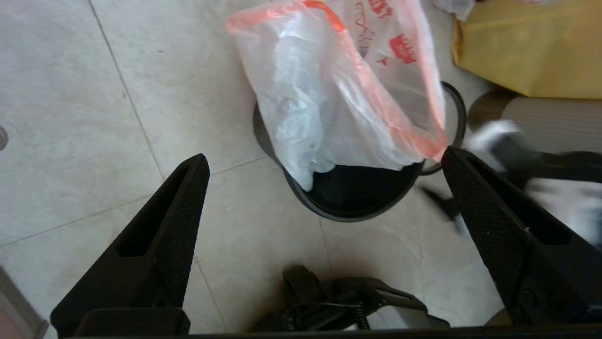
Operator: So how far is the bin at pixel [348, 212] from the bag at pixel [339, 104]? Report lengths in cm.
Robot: 19.5cm
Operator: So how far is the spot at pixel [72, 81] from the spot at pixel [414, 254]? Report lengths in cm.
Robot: 95.1cm
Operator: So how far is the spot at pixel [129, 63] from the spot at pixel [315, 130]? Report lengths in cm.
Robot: 37.2cm
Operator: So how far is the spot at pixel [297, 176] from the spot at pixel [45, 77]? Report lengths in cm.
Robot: 44.4cm
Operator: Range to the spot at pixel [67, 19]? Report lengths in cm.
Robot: 47.7cm
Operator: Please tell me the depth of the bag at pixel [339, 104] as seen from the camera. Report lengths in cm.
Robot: 35.3cm
